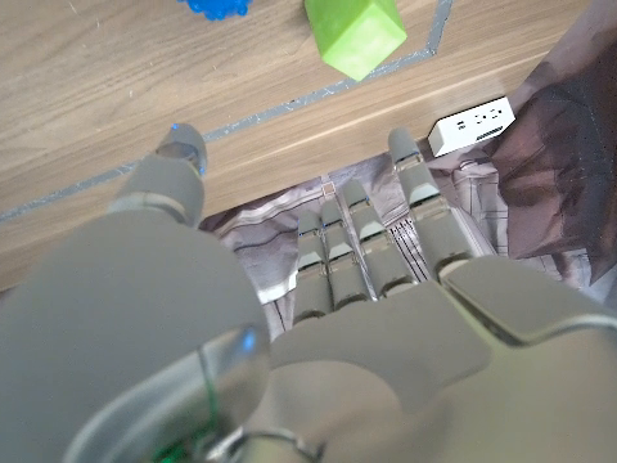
Query: How far off is the spot at pixel x=337, y=174 from whoever took this picture (centimetres)? Answer in a sentence.
Result: The spot at pixel x=337, y=174 lies at roughly 64.2 centimetres from the camera.
Query: Please report the distance between the lens and the spot at pixel x=131, y=40. (Unit: centimetres) Answer in a sentence.
Result: The distance from the camera to the spot at pixel x=131, y=40 comes out to 23.9 centimetres.
Query: Relative to the spot at pixel x=82, y=156, how far back does the white box at x=473, y=125 sit (centimetres)? Answer in a sentence.
Result: The depth of the white box at x=473, y=125 minus the depth of the spot at pixel x=82, y=156 comes out to 16.0 centimetres.
Query: How far back from the lens is the spot at pixel x=212, y=22 (centimetres)? Answer in a sentence.
Result: The z-distance from the camera to the spot at pixel x=212, y=22 is 24.1 centimetres.
Query: what is distance of the spot at pixel x=277, y=319 to the camera
(Unit: centimetres) Answer in a sentence.
Result: The range from the camera to the spot at pixel x=277, y=319 is 61.2 centimetres.
Query: From the camera, how far is the spot at pixel x=535, y=103 (centimetres)? Answer in a sentence.
Result: The z-distance from the camera to the spot at pixel x=535, y=103 is 54.2 centimetres.
